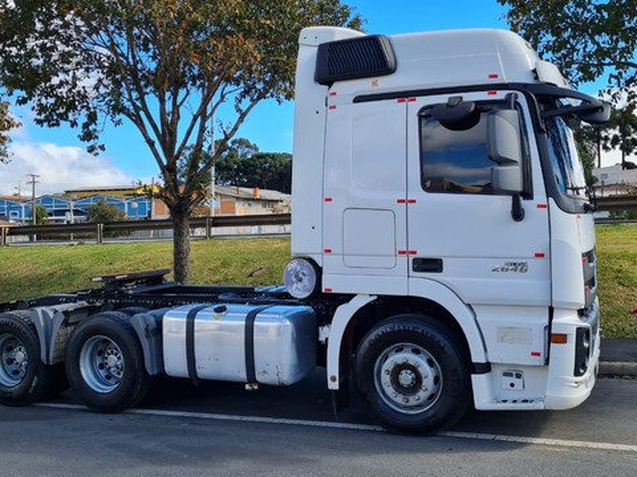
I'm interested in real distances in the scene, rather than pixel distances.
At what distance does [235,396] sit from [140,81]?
708cm

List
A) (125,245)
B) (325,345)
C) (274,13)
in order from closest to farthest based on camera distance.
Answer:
(325,345) → (274,13) → (125,245)

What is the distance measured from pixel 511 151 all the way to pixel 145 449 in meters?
3.88

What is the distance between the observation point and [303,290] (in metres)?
6.01

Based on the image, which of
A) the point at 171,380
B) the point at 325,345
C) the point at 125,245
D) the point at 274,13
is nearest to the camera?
the point at 325,345

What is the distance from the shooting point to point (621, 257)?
1212cm

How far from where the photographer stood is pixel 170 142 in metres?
12.1

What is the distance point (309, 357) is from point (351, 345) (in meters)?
0.49

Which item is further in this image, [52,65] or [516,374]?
[52,65]

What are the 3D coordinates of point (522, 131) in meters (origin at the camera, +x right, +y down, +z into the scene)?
(1.62, -0.85, 5.18)

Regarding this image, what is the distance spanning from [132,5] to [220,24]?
1.39 meters

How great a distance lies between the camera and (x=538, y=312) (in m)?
5.16

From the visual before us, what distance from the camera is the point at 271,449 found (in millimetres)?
5457

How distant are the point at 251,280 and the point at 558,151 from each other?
30.7ft

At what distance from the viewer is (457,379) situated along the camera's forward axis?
5.35 metres

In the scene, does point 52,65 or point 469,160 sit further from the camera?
point 52,65

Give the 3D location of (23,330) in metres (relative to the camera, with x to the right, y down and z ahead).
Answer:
(-3.22, 1.01, 7.21)

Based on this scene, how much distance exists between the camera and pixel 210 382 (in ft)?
26.4

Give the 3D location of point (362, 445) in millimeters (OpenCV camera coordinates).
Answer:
(373, 1738, 5465)

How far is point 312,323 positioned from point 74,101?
8334mm

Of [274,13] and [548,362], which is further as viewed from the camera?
[274,13]

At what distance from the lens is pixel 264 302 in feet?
22.2

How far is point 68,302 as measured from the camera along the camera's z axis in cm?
770
